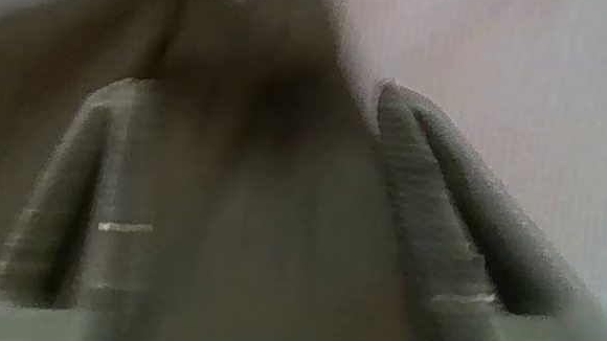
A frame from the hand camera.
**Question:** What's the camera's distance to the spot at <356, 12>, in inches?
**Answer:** Approx. 9.1 inches

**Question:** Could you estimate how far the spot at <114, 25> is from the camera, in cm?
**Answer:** Approx. 18.8 centimetres

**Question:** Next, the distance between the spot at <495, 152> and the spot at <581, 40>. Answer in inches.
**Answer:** Approx. 2.0 inches

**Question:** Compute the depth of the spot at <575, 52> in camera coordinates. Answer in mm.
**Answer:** Approx. 245 millimetres

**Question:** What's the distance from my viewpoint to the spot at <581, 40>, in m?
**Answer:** Approx. 0.246 metres

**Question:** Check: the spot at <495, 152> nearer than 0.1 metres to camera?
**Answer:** No

